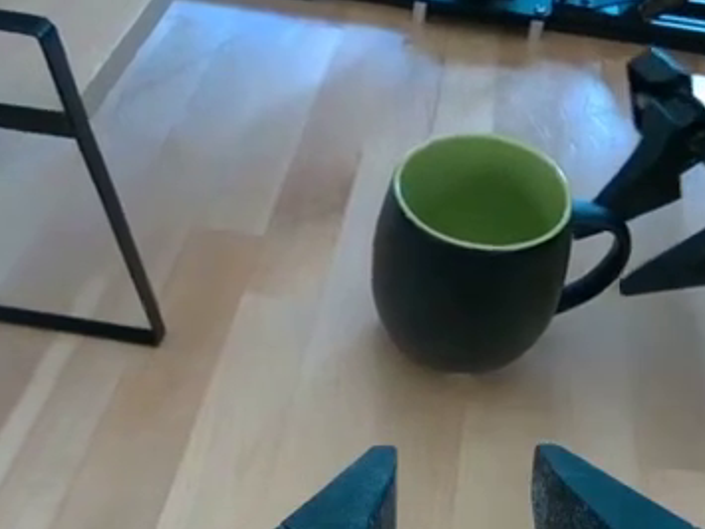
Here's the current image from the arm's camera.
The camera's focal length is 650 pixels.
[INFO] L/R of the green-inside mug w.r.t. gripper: Right.
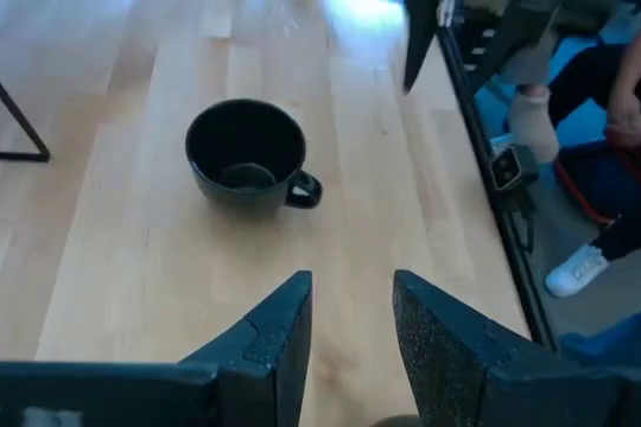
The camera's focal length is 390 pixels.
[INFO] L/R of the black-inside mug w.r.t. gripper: Left.
